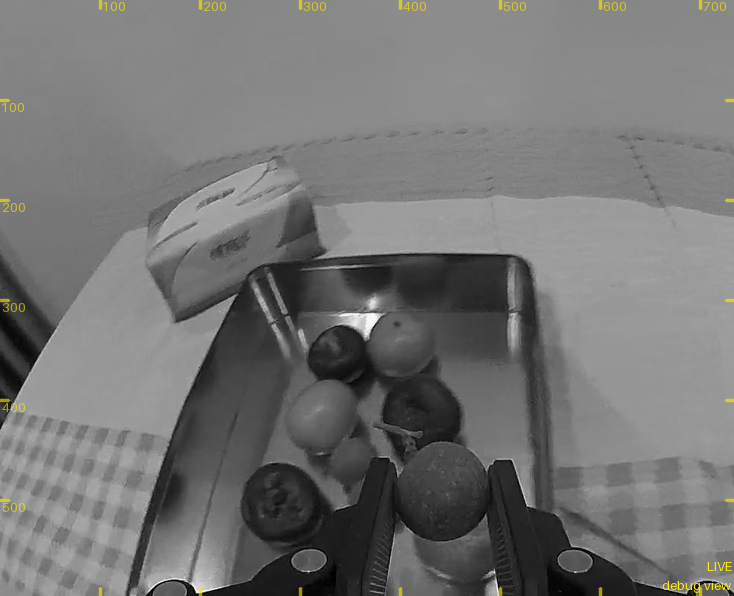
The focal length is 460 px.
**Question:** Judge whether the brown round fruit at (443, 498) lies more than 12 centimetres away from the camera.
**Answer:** No.

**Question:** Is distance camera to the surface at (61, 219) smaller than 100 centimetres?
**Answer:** Yes.

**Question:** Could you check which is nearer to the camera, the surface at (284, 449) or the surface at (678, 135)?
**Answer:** surface at (284, 449)

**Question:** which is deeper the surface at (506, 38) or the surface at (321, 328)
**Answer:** surface at (506, 38)

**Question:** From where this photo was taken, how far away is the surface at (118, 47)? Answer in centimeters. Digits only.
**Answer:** 47.0

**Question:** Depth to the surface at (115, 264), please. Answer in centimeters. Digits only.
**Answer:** 45.2

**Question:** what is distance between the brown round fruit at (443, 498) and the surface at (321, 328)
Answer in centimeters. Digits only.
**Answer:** 21.7

